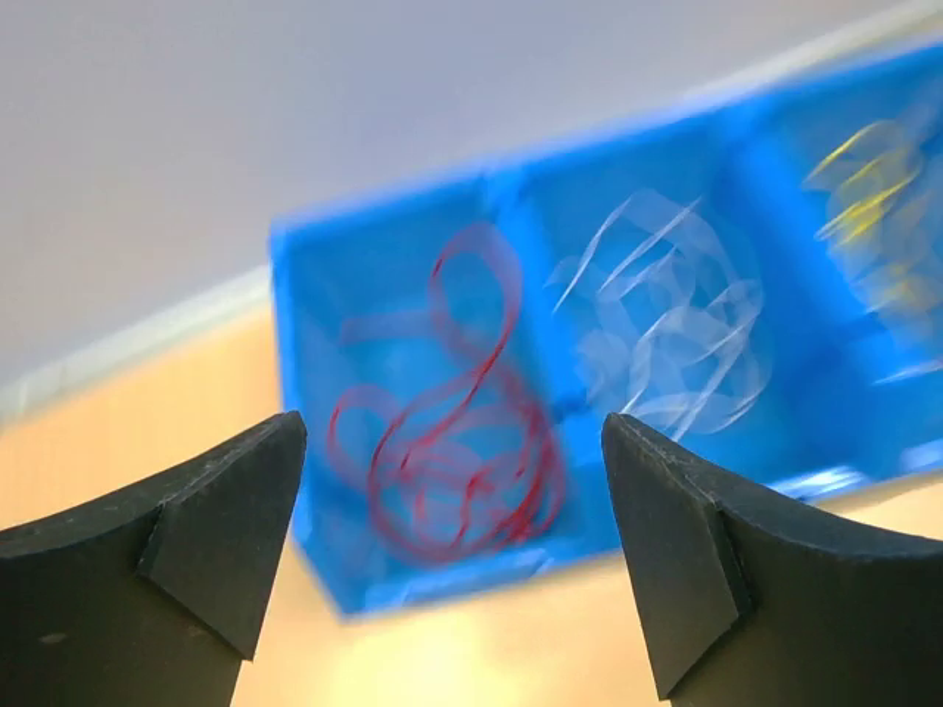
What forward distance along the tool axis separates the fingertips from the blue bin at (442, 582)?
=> About 2.6 centimetres.
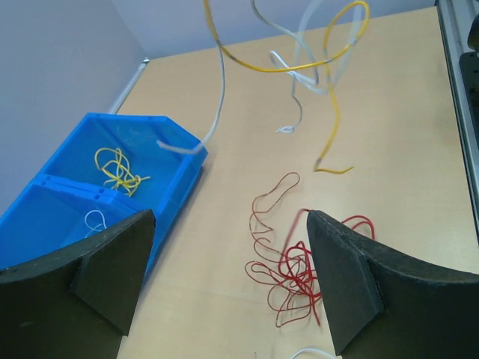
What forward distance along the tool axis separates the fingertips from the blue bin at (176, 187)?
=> About 19.7 centimetres.
